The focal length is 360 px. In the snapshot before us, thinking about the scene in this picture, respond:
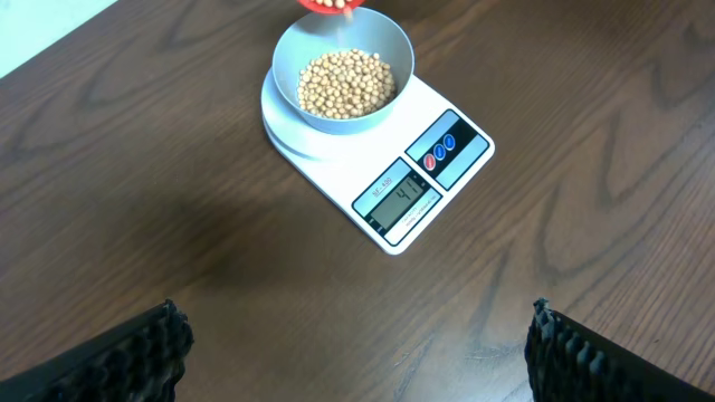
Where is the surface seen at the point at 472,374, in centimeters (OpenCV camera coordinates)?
(9.3, 14.4, 30.0)

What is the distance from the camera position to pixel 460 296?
321 millimetres

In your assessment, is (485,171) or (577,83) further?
(577,83)

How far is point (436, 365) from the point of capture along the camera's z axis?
0.302 meters

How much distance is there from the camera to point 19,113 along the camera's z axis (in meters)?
0.396

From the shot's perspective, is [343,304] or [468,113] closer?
[343,304]

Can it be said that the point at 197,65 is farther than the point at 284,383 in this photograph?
Yes

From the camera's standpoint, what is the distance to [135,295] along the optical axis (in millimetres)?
327

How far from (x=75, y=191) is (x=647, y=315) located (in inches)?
21.69

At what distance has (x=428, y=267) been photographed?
33.0 centimetres

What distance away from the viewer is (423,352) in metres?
0.306

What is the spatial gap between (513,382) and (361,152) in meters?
0.236

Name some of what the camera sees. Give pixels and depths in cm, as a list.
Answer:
- scale display (402, 199): 33.3 cm

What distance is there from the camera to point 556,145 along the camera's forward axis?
14.48 inches

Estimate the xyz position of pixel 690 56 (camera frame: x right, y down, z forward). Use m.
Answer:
(0.369, -0.162, 0.401)

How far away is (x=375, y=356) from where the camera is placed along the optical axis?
30.6 cm

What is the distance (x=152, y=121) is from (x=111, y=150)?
0.051 meters

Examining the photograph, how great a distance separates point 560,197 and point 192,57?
1.395ft
